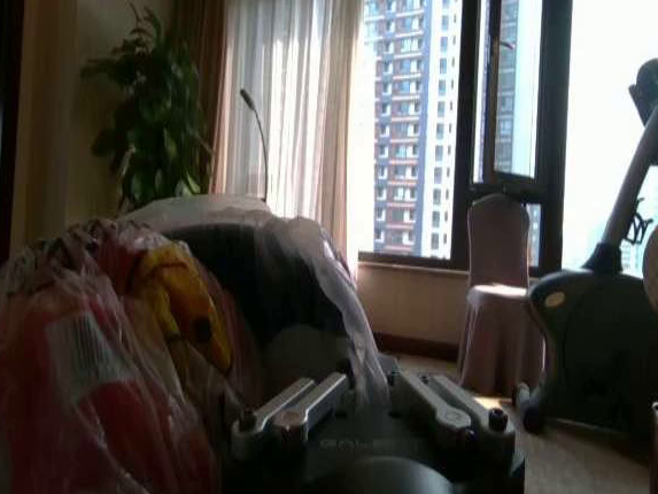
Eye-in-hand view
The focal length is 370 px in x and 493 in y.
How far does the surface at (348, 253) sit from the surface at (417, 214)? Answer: 0.61 m
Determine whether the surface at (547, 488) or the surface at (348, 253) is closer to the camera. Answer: the surface at (547, 488)
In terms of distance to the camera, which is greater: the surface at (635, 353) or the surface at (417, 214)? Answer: the surface at (417, 214)
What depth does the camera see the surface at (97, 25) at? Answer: 2.58 m
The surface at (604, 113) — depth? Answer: 2.42 m
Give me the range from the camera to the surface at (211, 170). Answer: 2.89 m
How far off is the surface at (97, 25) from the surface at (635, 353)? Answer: 3.39 m
